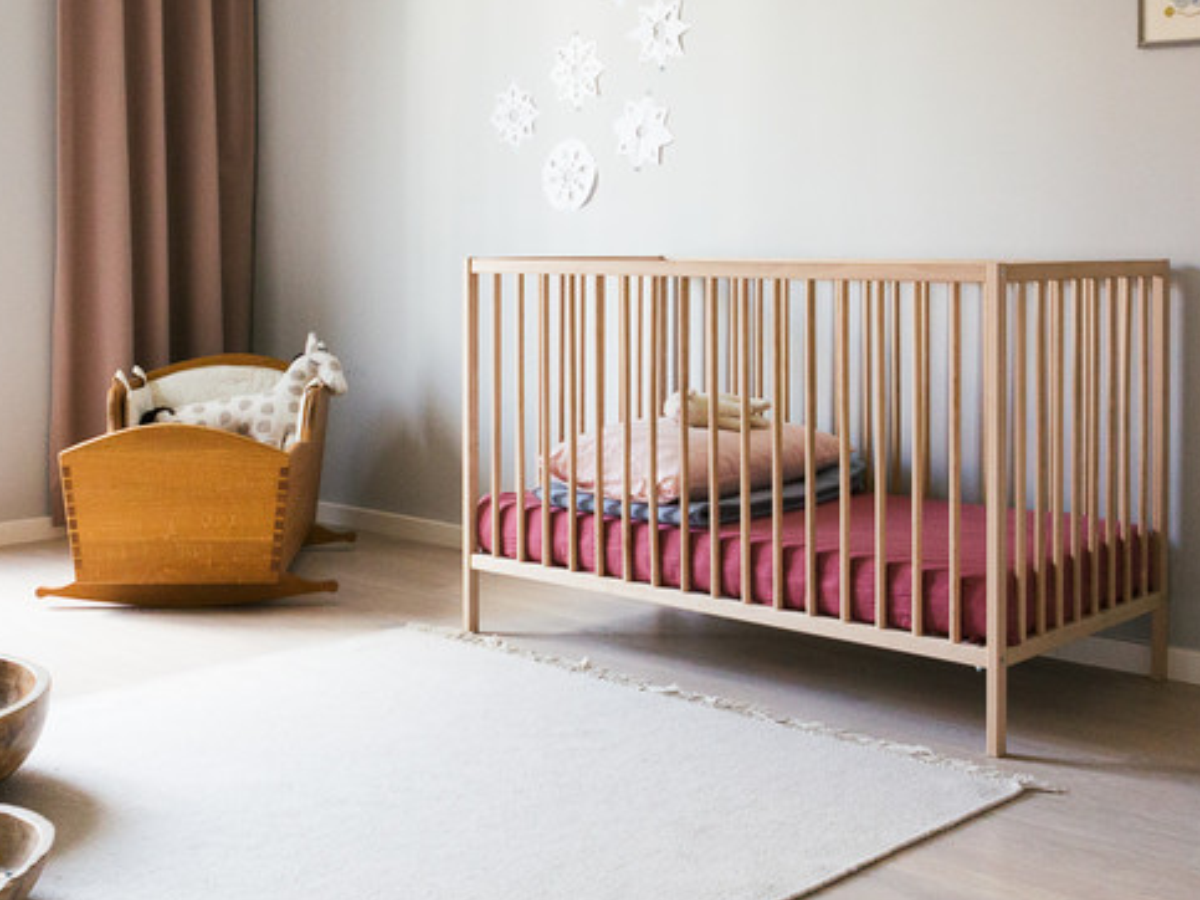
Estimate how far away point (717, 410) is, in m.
3.289
